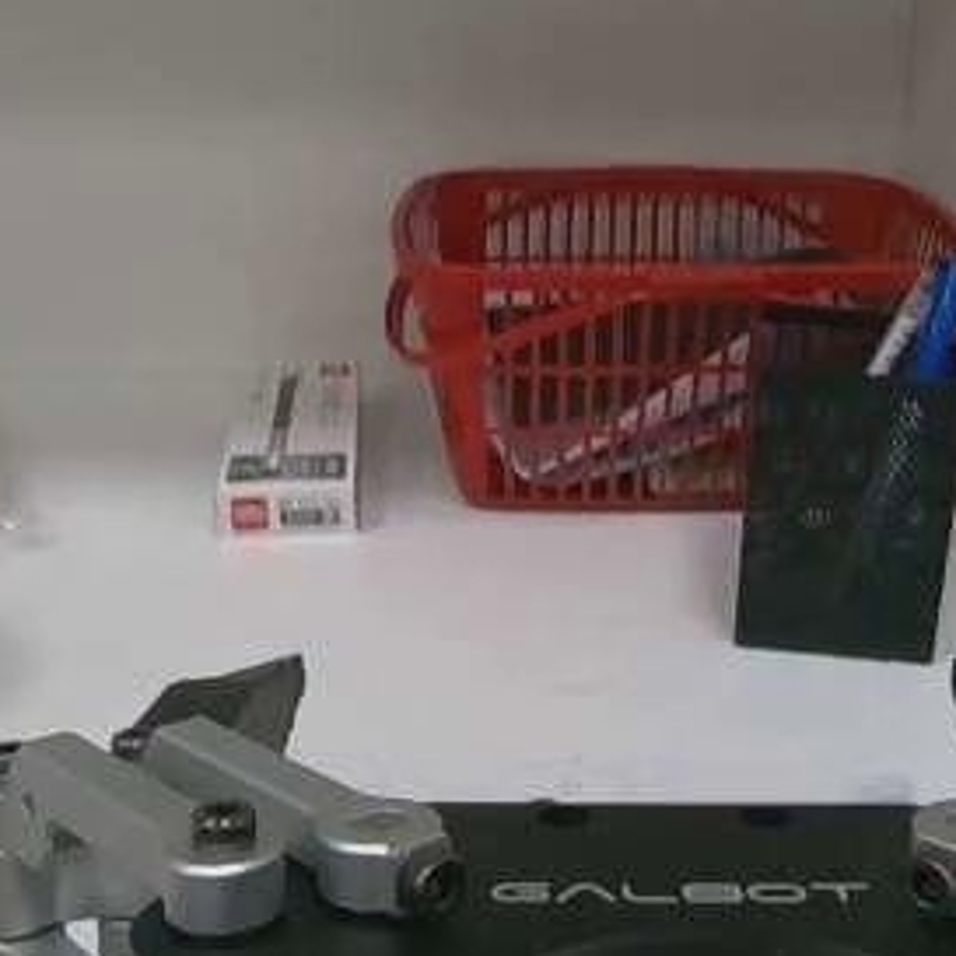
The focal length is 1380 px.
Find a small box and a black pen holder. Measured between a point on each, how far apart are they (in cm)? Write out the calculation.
Small box: pixel (292, 446), depth ≈ 59.8 cm
Black pen holder: pixel (852, 506), depth ≈ 46.9 cm
Gap across the image ≈ 21.7 cm
Depth gap = 59.8 - 46.9 = 12.9 cm
Distance = sqrt(gap across the image^2 + depth gap^2) = sqrt(21.7^2 + 12.9^2) = 25.2 cm
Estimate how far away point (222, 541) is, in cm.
56.6
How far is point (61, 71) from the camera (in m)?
0.675
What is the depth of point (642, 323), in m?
0.545
